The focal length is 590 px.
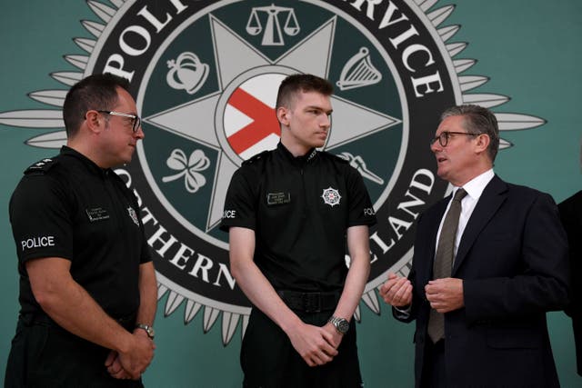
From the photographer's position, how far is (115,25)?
337 centimetres

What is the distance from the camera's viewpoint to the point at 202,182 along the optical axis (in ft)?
10.9

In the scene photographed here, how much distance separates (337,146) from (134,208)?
1444 mm

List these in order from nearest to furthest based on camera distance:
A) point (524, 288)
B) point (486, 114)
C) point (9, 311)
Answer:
point (524, 288), point (486, 114), point (9, 311)

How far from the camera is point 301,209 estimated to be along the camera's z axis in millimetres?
2455

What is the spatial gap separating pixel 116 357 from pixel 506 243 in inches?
52.8

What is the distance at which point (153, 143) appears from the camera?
332cm

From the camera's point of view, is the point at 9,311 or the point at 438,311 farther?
the point at 9,311

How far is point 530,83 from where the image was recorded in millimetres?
3309

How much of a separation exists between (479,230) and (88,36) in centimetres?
245

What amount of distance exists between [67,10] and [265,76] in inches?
47.3

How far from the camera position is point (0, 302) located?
10.7 feet

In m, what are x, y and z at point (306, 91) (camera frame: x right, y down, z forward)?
(0.07, -0.44, 2.57)

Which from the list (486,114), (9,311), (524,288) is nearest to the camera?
(524,288)

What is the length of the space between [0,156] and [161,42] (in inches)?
43.6

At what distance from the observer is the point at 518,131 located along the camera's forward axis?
3285mm

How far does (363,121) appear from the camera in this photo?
332 centimetres

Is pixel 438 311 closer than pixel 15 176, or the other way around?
pixel 438 311

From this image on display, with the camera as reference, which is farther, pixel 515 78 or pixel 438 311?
pixel 515 78

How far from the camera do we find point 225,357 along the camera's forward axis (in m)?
3.23

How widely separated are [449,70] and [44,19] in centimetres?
232

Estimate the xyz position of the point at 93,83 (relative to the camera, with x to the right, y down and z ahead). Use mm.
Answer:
(-690, -387, 2072)

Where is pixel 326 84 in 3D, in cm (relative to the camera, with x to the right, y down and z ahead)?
(15, -48, 260)
